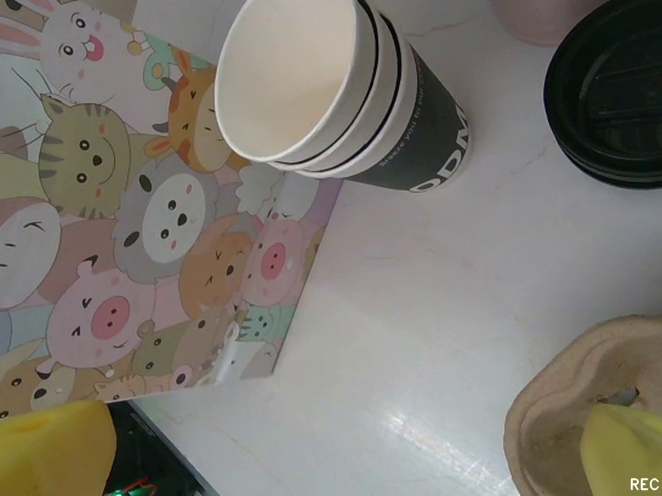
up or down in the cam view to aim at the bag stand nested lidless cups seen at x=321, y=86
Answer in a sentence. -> The gripper, to aim squarely at the bag stand nested lidless cups seen at x=321, y=86, must move in the image up.
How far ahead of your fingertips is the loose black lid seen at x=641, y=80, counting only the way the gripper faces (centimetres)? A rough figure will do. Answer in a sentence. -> The approach-axis offset between the TCP and the loose black lid seen at x=641, y=80 is 17cm.
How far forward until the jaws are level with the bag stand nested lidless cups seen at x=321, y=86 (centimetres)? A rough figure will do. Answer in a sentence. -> Along where the gripper points, the separation between its tips and the bag stand nested lidless cups seen at x=321, y=86 is 21cm.
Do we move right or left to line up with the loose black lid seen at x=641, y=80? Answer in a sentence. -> The side of the gripper that the loose black lid seen at x=641, y=80 is on is the right.
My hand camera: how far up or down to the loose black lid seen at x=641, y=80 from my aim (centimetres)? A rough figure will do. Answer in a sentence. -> Seen from the wrist camera, the loose black lid seen at x=641, y=80 sits off the gripper axis vertically, at 5cm up.
